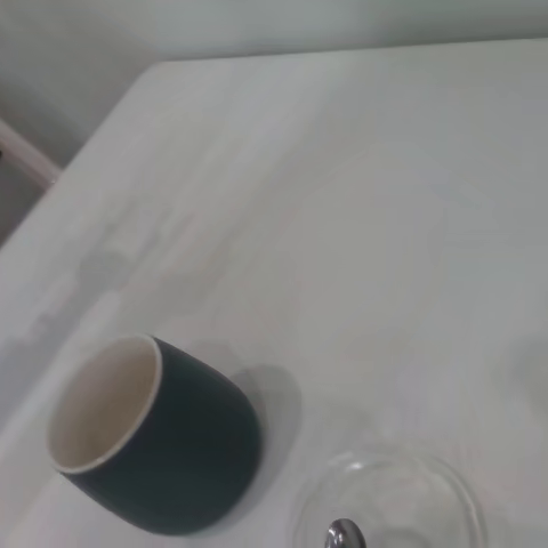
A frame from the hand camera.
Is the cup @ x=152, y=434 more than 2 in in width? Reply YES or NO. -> YES
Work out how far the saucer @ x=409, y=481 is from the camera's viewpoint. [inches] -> Close to 12.1 in.
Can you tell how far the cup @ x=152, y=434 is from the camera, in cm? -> Its depth is about 31.5 cm.
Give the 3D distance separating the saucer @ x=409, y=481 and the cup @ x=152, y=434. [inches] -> The distance is about 4.6 in.
